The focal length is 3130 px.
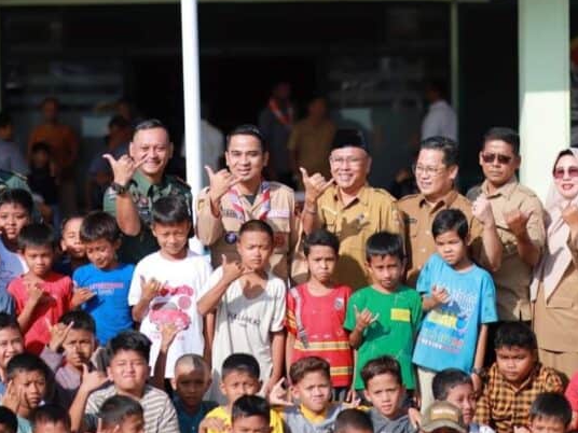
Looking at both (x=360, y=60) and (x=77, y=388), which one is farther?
(x=360, y=60)

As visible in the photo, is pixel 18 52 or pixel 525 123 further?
pixel 18 52

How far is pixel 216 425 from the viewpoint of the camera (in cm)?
1427

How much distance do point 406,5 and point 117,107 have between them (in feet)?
9.03

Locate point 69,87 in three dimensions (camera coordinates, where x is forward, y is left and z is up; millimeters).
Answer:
(26945, 1890, 1110)

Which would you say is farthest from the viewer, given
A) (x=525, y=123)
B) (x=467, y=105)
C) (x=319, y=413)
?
(x=467, y=105)

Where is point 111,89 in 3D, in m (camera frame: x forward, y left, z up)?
(26.98, 1.53, 1.09)

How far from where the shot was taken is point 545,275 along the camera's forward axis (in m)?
15.5

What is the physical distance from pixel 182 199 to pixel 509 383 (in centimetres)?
185

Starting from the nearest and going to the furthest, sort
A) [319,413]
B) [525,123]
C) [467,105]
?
[319,413], [525,123], [467,105]

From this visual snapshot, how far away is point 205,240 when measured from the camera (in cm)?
1533

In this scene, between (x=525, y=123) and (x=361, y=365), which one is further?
(x=525, y=123)

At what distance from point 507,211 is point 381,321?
3.02ft

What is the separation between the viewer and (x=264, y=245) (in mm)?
14945

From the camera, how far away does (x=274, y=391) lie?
14.2 metres

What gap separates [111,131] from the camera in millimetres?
25326

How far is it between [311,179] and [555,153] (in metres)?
3.47

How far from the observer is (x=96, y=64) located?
26.9 m

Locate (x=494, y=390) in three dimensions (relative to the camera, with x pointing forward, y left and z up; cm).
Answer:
(1494, -98, -83)

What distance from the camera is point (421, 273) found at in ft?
50.7

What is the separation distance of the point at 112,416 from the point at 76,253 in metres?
2.36

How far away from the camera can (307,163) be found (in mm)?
25834

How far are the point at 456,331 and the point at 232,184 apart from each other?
1290 mm
